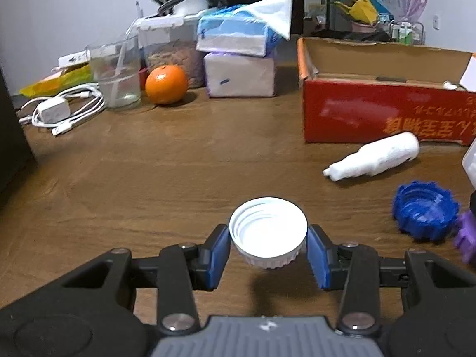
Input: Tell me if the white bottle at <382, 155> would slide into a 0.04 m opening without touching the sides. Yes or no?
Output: Yes.
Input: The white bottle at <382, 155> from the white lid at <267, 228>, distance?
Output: 0.153 m.
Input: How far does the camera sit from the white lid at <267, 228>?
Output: 0.160 m.
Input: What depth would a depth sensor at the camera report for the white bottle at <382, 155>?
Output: 0.266 m.
